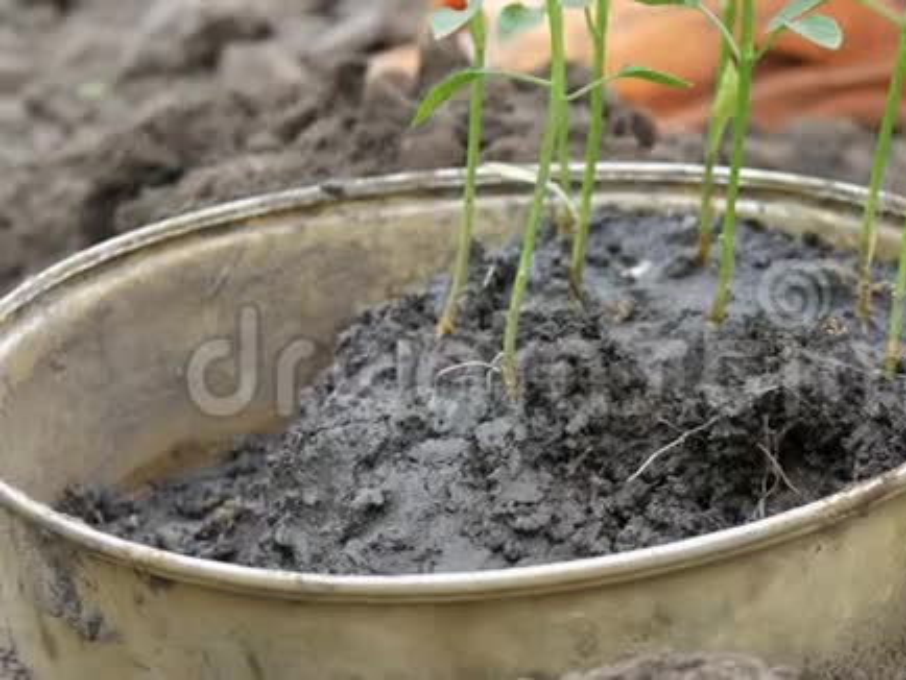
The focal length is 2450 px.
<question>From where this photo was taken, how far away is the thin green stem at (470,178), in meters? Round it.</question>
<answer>It's 0.59 m away.</answer>
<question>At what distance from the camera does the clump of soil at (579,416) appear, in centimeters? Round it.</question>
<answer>Depth: 55 cm.</answer>
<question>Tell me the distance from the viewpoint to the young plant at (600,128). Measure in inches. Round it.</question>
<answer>Close to 24 in.</answer>
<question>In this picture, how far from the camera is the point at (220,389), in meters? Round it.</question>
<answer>I'd estimate 0.65 m.</answer>
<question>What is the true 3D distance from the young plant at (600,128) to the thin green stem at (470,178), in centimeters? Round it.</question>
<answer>Roughly 4 cm in a straight line.</answer>
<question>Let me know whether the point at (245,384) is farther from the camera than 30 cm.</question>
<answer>yes</answer>
